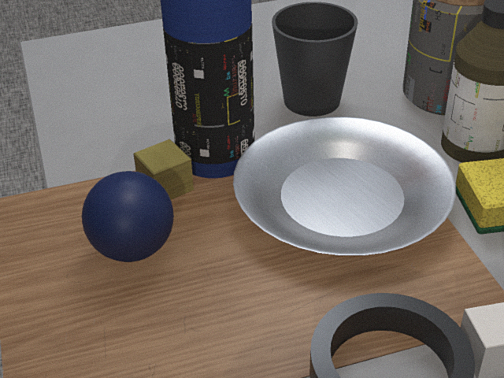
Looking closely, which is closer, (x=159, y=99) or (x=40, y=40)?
(x=159, y=99)

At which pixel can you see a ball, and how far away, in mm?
(127,216), 542 mm

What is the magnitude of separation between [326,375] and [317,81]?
31.0 centimetres

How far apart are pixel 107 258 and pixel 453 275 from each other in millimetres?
256

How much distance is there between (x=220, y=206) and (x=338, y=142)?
0.405 feet

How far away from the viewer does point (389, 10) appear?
895 mm

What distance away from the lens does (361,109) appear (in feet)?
2.43

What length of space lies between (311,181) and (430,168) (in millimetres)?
97

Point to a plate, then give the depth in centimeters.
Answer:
(344, 186), 64.3 centimeters

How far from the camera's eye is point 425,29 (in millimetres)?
683

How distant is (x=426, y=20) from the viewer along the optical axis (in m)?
0.68

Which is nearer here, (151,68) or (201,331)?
(201,331)

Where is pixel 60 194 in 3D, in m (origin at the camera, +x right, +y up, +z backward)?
(-0.159, -0.004, -0.649)

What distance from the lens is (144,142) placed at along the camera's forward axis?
0.71 m

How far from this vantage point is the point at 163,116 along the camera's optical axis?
0.74m

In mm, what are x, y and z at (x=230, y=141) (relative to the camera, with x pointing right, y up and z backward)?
(-18, 39, -641)

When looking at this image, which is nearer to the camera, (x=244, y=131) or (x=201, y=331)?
(x=201, y=331)

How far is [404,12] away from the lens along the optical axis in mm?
890

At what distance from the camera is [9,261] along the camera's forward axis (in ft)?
1.93
